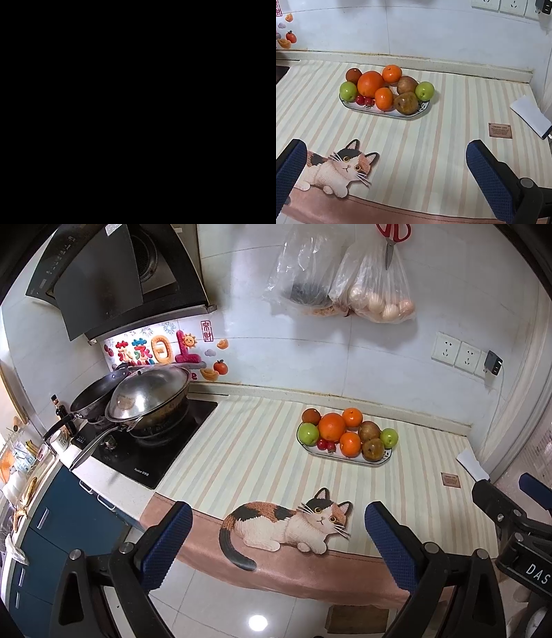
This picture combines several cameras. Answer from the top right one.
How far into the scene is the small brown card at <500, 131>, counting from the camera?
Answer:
53.3 centimetres
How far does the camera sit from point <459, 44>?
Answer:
61.9 centimetres
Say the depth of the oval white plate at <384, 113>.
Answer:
55.6 centimetres
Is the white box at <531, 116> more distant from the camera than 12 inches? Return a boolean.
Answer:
True
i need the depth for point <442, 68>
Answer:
69.0 centimetres
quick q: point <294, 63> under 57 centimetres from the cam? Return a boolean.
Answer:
False
